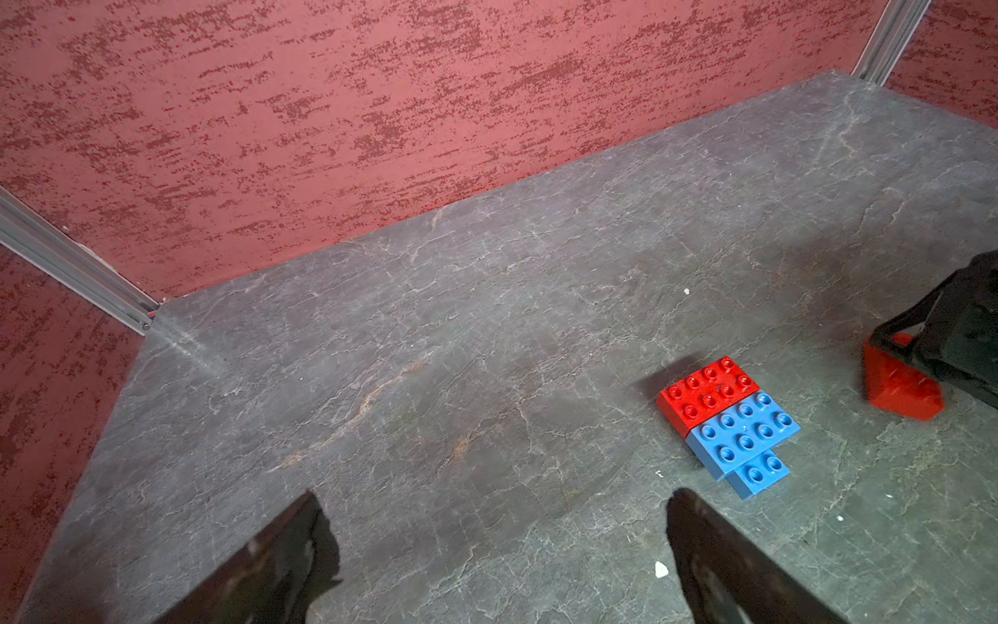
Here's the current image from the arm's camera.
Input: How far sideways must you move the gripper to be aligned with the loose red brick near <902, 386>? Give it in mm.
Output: right 296
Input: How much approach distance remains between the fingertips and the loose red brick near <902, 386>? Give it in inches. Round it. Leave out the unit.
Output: 6
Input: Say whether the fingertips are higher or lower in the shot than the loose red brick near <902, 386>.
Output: lower
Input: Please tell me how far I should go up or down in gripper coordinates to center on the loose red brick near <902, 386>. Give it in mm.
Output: down 74
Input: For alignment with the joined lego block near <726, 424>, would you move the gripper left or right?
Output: right
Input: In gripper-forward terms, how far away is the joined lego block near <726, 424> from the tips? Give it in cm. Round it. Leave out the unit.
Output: 12
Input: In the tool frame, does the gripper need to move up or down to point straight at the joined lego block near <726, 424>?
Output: down
